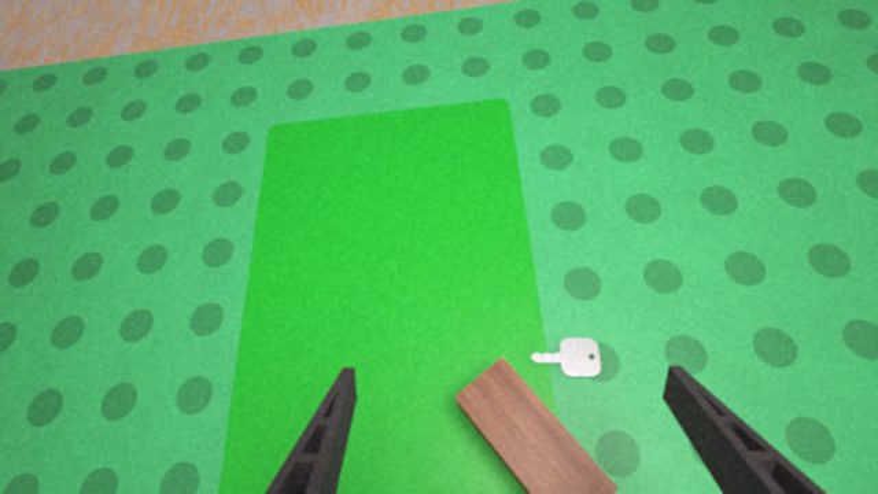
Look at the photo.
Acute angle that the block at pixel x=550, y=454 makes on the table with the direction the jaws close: 52°
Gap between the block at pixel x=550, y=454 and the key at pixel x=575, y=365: 0.020 meters
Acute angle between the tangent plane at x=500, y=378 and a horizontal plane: 0°
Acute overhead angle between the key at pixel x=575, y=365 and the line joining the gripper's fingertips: 2°
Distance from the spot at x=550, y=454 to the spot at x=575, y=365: 0.073 meters
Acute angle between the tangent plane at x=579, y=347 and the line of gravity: 90°
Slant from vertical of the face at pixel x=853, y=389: 90°
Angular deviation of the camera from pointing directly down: 27°
